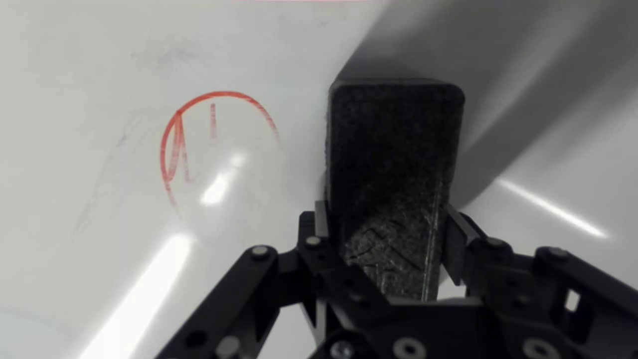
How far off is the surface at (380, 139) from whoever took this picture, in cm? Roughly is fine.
13 cm
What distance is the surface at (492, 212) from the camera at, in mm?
182 mm
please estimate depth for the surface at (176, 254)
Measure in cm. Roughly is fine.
19 cm
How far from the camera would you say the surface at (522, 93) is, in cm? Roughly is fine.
16 cm
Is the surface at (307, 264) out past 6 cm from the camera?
yep
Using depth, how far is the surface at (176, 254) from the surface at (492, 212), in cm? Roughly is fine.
17 cm
